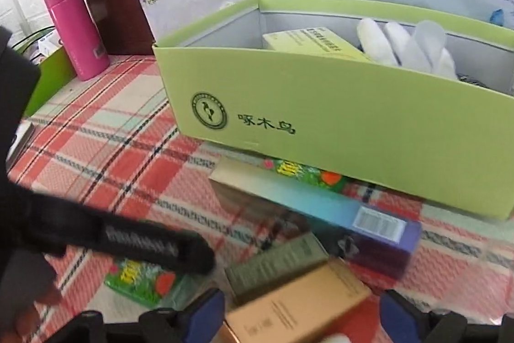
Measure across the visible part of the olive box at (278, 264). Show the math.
Actual size: about 6.1 cm
Edge pixels: (230, 287), (322, 244)
Apparent size = sqrt((322 - 230)^2 + (287 - 244)^2) = 102 px
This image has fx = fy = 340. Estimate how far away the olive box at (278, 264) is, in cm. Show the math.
Distance = focal length * actual size / apparent size = 340 * 6.1 / 102 = 20.3 cm
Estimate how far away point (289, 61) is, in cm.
18.5
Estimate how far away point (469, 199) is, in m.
0.203
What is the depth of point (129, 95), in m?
0.389
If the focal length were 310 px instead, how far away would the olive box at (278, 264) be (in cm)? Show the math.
Distance = focal length * actual size / apparent size = 310 * 6.1 / 102 = 18.5 cm
